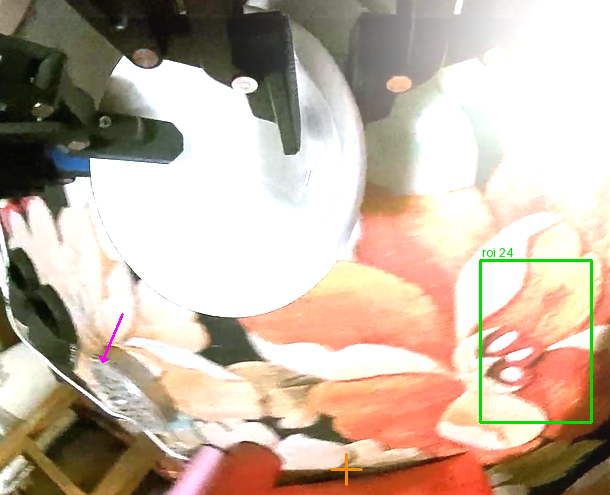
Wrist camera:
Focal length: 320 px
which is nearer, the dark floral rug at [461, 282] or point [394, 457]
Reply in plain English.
The dark floral rug at [461, 282], by the look of it.

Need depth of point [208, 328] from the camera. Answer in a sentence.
The depth is 277 millimetres.

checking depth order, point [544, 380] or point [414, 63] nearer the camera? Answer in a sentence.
Point [414, 63] is closest.

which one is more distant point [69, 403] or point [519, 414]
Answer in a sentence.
Point [69, 403] is more distant.

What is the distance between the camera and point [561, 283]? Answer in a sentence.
Point [561, 283] sits about 161 millimetres away.

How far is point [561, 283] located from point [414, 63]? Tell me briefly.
roughly 182 millimetres

